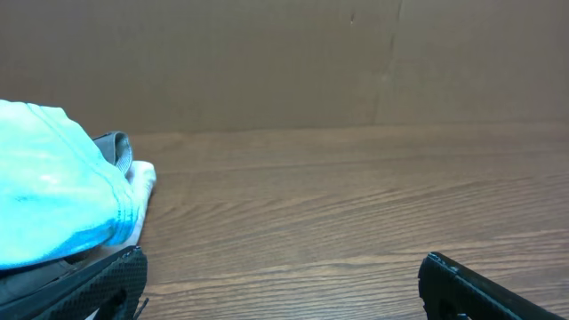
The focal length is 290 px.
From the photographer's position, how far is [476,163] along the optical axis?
1.788 ft

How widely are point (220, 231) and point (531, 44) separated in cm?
80.6

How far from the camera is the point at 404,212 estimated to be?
402mm

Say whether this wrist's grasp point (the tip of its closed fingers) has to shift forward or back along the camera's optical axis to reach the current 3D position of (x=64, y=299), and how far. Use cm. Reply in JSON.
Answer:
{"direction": "back", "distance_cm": 3.4}

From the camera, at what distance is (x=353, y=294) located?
0.928ft

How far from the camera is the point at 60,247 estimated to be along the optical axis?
194 mm

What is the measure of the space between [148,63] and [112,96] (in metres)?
0.093

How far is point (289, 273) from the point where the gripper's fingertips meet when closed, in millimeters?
222

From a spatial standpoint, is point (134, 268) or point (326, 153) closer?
point (134, 268)

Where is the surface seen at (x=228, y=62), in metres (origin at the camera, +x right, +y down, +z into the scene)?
(-0.108, -0.185, 0.543)

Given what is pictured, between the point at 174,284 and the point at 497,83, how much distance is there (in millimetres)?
816

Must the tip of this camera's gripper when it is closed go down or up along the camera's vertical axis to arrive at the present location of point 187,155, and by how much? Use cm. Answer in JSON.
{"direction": "up", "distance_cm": 4.4}

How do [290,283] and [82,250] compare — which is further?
[290,283]

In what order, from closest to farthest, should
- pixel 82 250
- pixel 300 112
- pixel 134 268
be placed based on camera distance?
1. pixel 134 268
2. pixel 82 250
3. pixel 300 112

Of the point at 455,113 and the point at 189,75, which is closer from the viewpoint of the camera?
the point at 189,75

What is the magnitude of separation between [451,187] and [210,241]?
0.384 metres

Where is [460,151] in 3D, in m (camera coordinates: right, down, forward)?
(0.361, -0.019, 0.589)

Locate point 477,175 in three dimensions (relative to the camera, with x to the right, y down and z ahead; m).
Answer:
(0.339, 0.026, 0.504)

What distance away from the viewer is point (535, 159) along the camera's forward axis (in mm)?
575

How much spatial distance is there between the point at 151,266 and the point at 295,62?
0.437 meters

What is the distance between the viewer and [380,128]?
26.45 inches

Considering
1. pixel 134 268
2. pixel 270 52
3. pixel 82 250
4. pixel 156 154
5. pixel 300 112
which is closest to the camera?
pixel 134 268

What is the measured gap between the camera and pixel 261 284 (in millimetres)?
287

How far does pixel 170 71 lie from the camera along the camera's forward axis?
529 mm

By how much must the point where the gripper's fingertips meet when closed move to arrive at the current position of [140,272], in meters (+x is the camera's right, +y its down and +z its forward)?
(-0.046, 0.002, -0.003)

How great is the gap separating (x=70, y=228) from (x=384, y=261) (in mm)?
295

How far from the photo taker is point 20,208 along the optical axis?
19.1 cm
